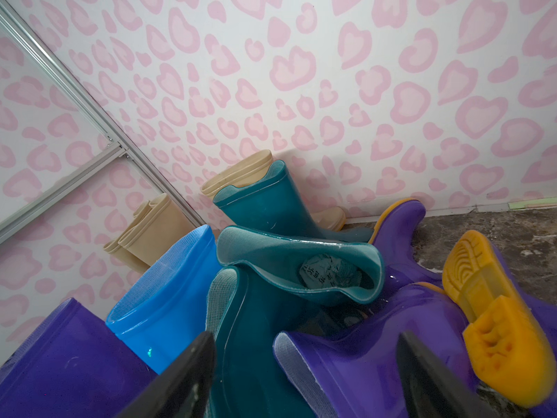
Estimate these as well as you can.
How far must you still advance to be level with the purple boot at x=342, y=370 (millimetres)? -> 64 millimetres.
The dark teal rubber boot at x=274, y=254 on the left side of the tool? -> yes
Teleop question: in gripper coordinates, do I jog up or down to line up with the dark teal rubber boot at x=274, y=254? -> It's down in the gripper's frame.
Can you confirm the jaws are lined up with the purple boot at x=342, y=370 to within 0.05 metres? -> no
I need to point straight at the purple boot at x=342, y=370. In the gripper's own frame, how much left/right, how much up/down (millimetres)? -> The gripper should go 33 millimetres right and 124 millimetres down.
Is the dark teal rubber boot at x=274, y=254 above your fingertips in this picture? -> Yes.
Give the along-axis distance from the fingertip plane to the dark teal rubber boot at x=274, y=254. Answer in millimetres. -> Around 134 millimetres to go.
